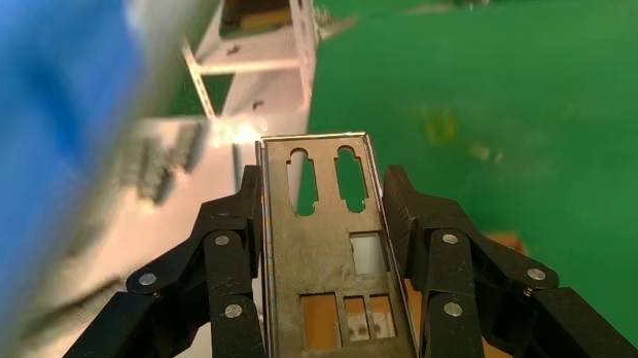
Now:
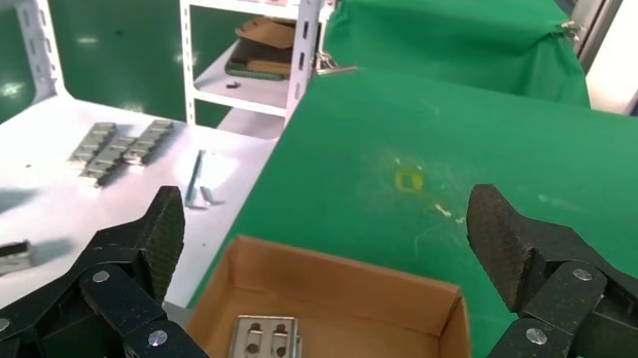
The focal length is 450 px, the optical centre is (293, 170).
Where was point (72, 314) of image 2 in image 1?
on the gripper
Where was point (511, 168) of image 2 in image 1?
[537, 85]
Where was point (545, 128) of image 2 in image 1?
[562, 29]
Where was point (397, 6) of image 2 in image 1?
out of view
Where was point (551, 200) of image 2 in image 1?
[582, 108]
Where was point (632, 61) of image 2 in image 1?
out of view
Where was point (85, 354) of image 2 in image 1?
on the gripper
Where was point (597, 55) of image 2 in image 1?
out of view
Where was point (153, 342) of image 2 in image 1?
on the gripper
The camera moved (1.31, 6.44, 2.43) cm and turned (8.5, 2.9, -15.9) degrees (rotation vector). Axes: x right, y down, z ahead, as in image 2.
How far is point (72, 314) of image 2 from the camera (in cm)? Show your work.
Same point in image 1: it moves with the camera, so can't triangulate
Depth ≈ 10.3 cm
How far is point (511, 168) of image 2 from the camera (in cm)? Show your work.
Same point in image 1: (537, 85)
Lens distortion: small
Without the rotation = (537, 85) rotated by (-8.5, -2.9, 15.9) degrees = (512, 218)
Shift in y = 218 − 168 = 50 px
Pixels from centre = 218 − 170 = 48 px
Depth = (focal length × move down − pixels from centre × move ahead) / shift = (450 × 6.44 − 48 × 2.43) / 50 = (2898 − 116.64) / 50 = 2781.36 / 50 = 55.6 cm
